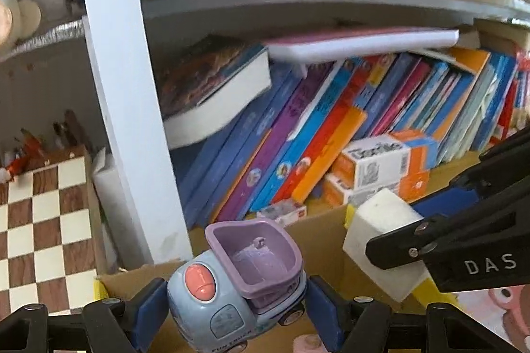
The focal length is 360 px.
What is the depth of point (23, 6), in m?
0.22
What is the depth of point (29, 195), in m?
0.32
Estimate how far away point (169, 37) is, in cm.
49.2
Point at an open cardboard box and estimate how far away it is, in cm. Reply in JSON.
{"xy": [328, 230], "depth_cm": 32.4}
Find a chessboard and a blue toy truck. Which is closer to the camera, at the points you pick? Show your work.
Chessboard: at (33, 236), depth ≈ 29.7 cm
Blue toy truck: at (238, 290), depth ≈ 11.9 cm
Comparison: 11.9 < 29.7
Closer: blue toy truck
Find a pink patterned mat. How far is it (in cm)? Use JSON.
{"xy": [524, 326], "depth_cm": 28.2}
